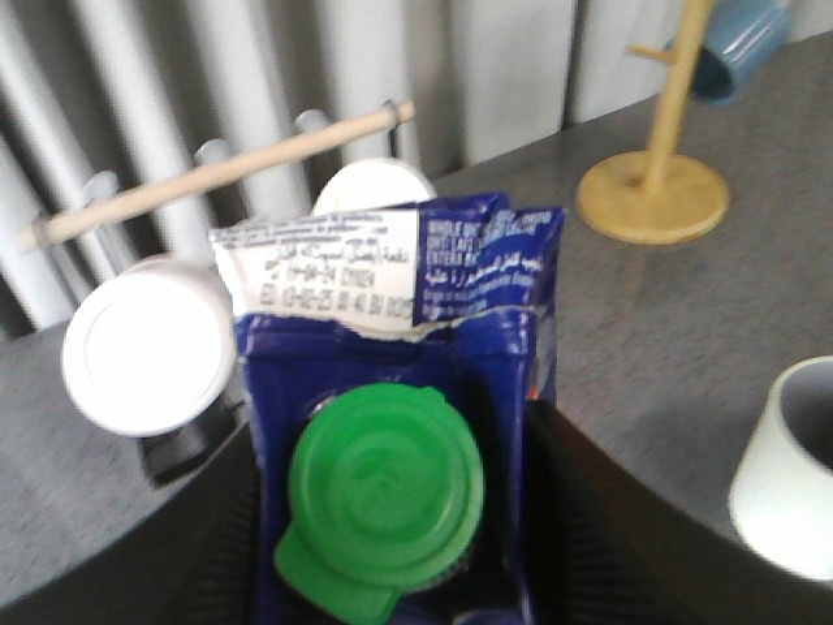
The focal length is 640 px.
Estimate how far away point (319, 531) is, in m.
0.086
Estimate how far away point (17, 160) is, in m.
0.497
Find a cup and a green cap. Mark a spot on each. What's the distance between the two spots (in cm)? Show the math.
Cup: pixel (747, 29), depth ≈ 51.6 cm
Green cap: pixel (385, 472), depth ≈ 8.9 cm
Difference in the image plane ≈ 35.4 cm
Depth difference = 51.6 - 8.9 = 42.7 cm
Straight-line distance = sqrt(difference in the image plane^2 + depth difference^2) = sqrt(35.4^2 + 42.7^2) = 55.5 cm
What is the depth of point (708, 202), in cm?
59.1
